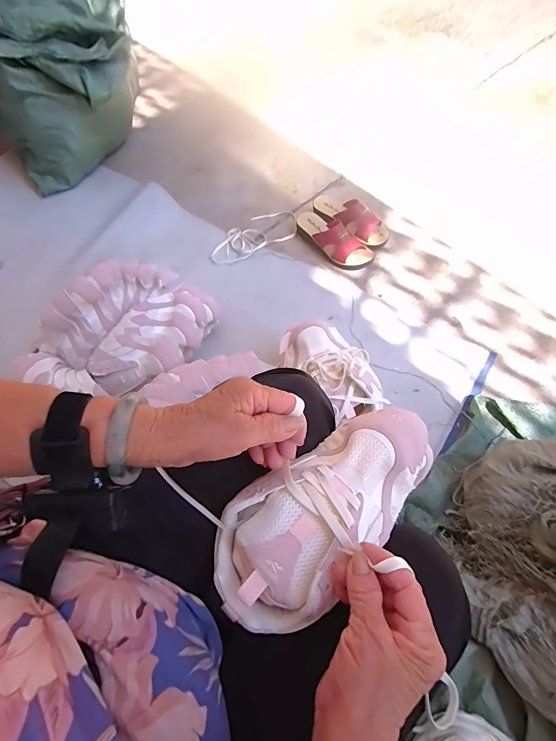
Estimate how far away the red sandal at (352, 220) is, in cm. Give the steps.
Edge pixels: (319, 196), (388, 241)
True size ≈ 21.5 cm
Size in the image = √((388 − 319)² + (241 − 196)²) = 82 px
Focal length ≈ 380 px
Depth = focal length × true size / size in the image = 380 × 21.5 / 82 = 99.6 cm
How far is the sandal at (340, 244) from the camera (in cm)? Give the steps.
Edge pixels: (302, 212), (364, 268)
True size ≈ 21.1 cm
Size in the image = √((364 − 302)² + (268 − 212)²) = 84 px
Depth = focal length × true size / size in the image = 380 × 21.1 / 84 = 95.5 cm
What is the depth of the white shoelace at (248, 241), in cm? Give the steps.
Edge pixels: (210, 257), (296, 218)
True size ≈ 25.6 cm
Size in the image = √((296 − 210)² + (257 − 218)²) = 94 px
Depth = focal length × true size / size in the image = 380 × 25.6 / 94 = 103.5 cm
